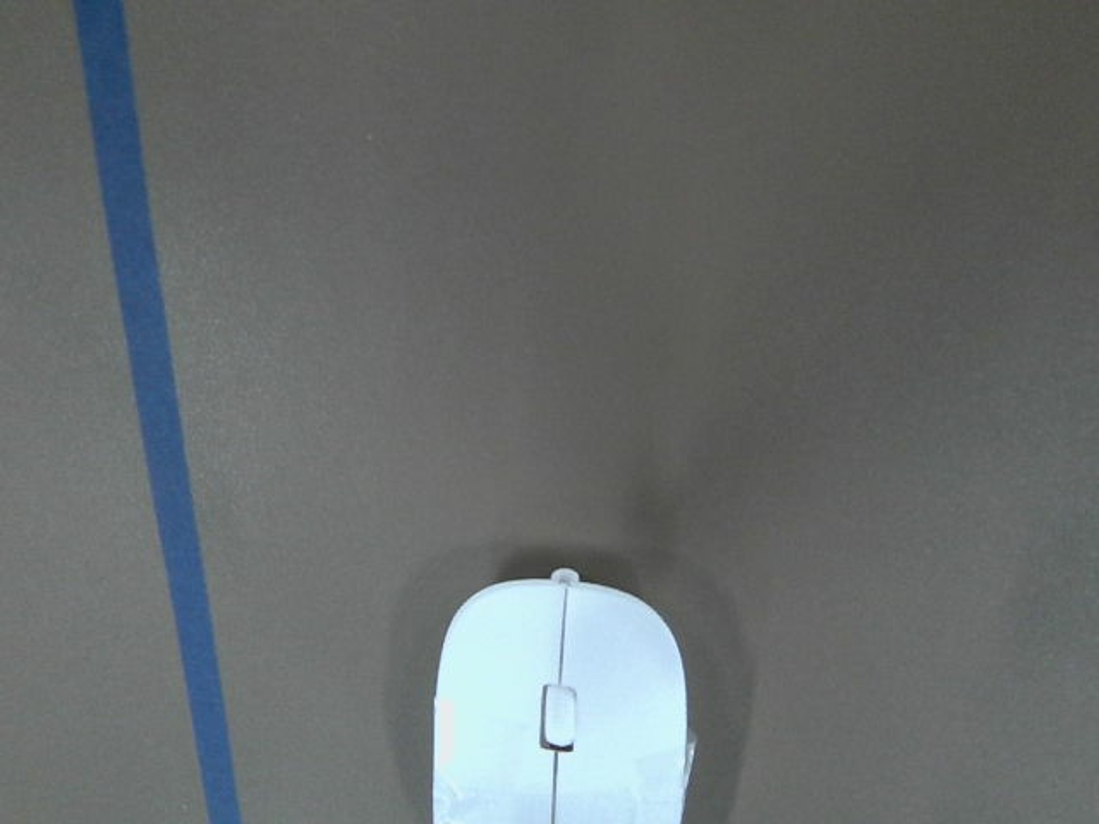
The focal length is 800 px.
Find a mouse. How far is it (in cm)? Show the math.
Pixel: (562, 728)
Opposite edges: (435, 696), (686, 696)
Size in the image = 686 - 435 = 251 px
Physical size ~ 5.6 cm
Distance = focal length * physical size / size in the image = 800 * 5.6 / 251 = 17.8 cm
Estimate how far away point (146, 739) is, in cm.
22.9
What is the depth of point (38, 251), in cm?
17.3
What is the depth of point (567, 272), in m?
0.160
